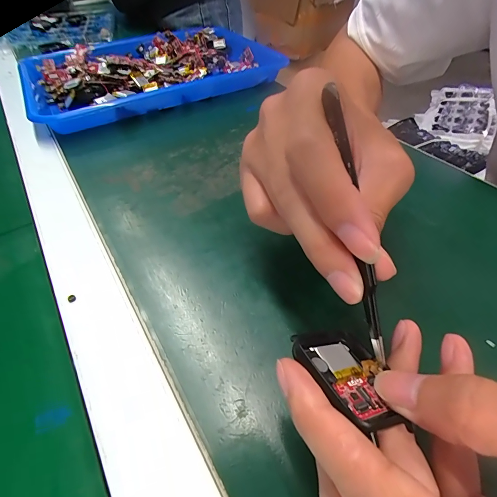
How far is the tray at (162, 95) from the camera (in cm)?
45.8
